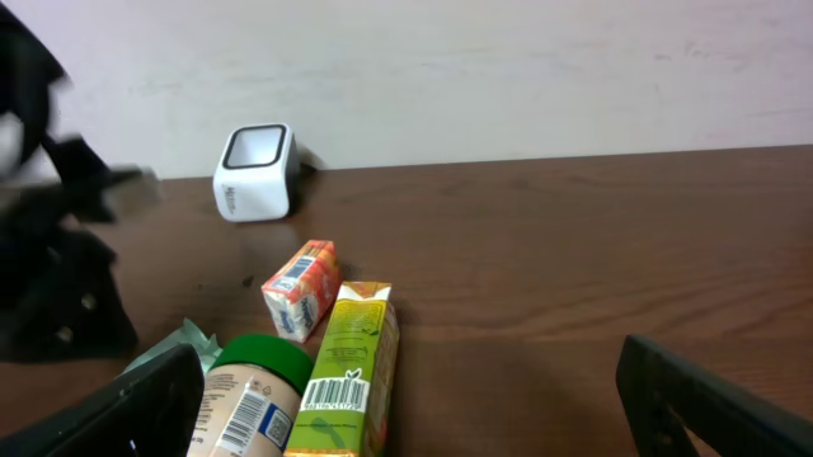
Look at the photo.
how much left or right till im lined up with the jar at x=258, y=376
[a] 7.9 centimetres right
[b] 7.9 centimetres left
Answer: b
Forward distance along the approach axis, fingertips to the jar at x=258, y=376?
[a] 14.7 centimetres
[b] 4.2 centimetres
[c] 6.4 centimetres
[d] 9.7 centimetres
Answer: d
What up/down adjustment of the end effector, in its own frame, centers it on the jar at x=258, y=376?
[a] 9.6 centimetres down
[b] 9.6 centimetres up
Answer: a
